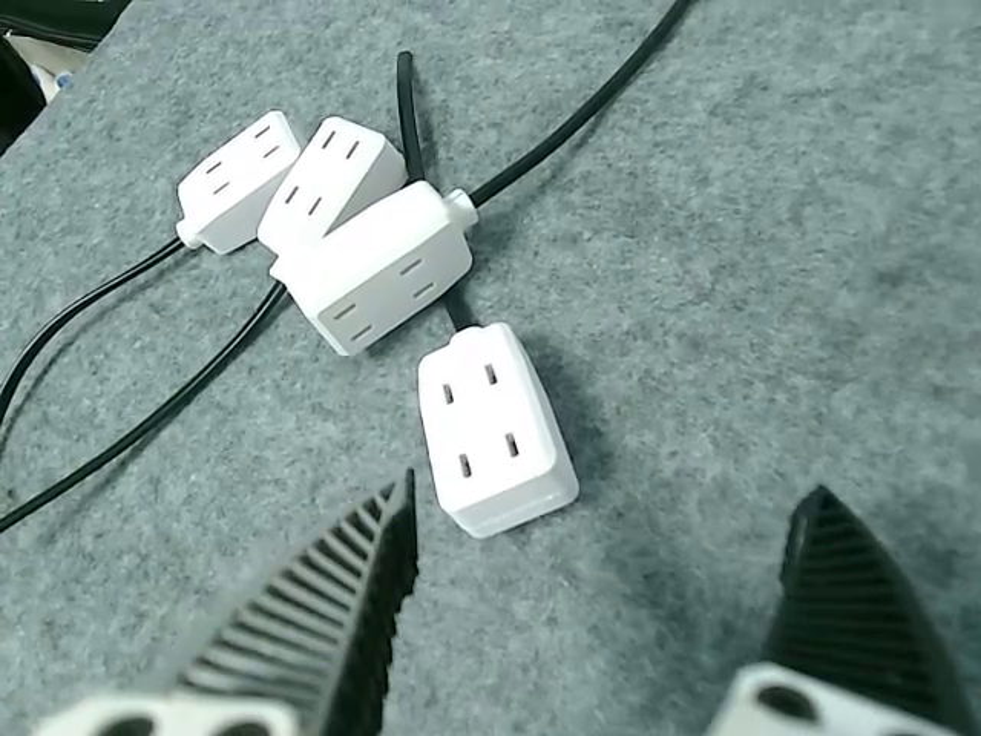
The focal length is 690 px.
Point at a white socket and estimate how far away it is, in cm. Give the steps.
Location: (495, 428)
Edges: (453, 336), (520, 524)
Size in pixels = sqrt((520 - 453)**2 + (524 - 336)**2) = 200 px
Actual size ~ 4.8 cm
Distance = focal length * actual size / size in pixels = 690 * 4.8 / 200 = 16.6 cm
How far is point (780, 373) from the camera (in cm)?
15.8
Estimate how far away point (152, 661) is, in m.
0.18
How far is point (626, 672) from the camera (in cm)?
14.6
